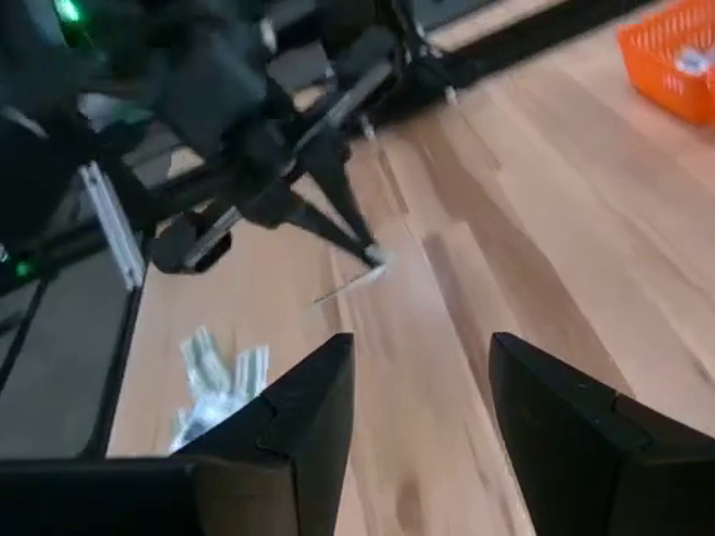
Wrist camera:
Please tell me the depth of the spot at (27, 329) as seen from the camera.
About 233.5 centimeters.

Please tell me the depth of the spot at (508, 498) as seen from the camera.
About 27.5 centimeters.

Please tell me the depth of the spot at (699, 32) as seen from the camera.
About 44.2 centimeters.

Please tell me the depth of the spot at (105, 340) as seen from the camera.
About 52.9 centimeters.

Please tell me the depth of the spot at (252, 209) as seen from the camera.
About 26.9 centimeters.

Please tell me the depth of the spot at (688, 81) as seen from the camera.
About 37.6 centimeters.

